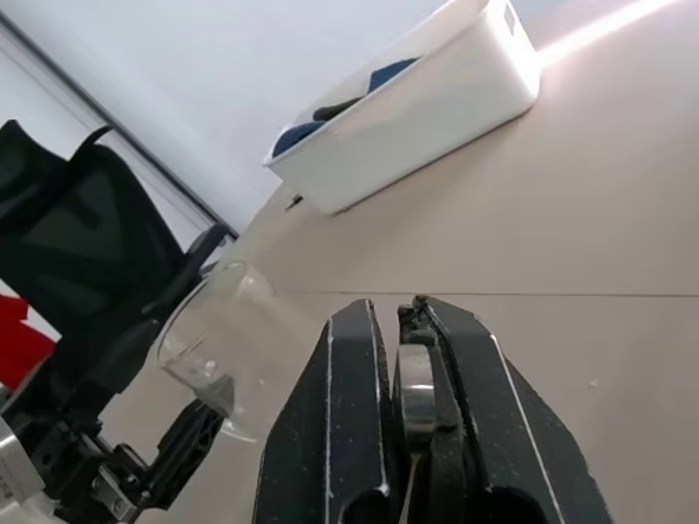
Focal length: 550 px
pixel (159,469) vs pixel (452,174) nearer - pixel (159,469)
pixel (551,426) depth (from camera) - 64 millimetres
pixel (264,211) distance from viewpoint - 779 millimetres
